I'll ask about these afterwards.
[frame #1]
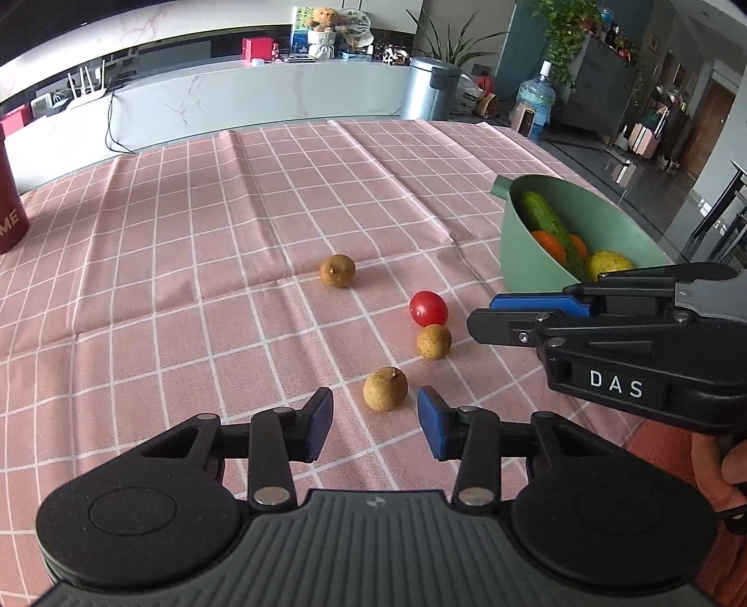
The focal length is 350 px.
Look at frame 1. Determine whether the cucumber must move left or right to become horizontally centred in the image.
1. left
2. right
1
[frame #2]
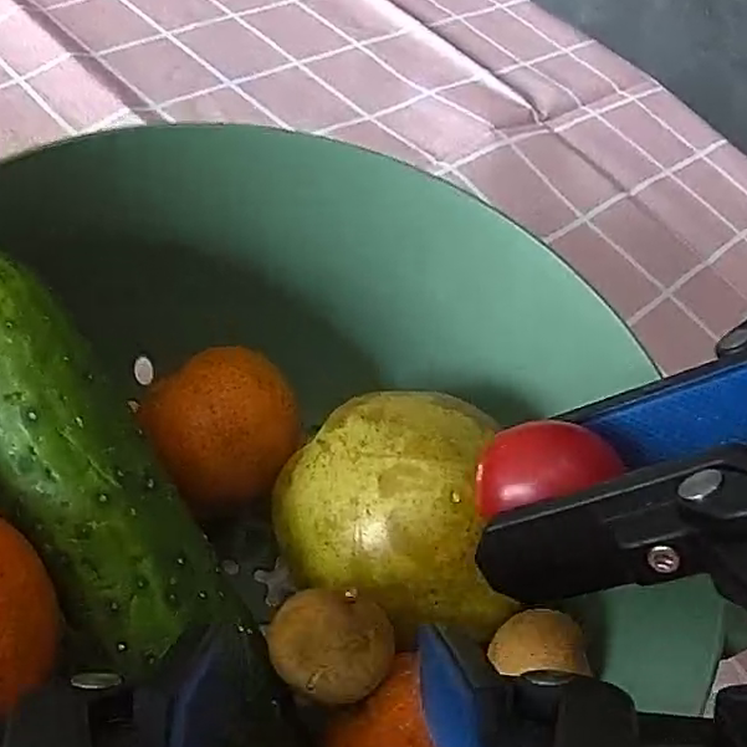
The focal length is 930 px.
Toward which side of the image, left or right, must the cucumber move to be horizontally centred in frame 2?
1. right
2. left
1
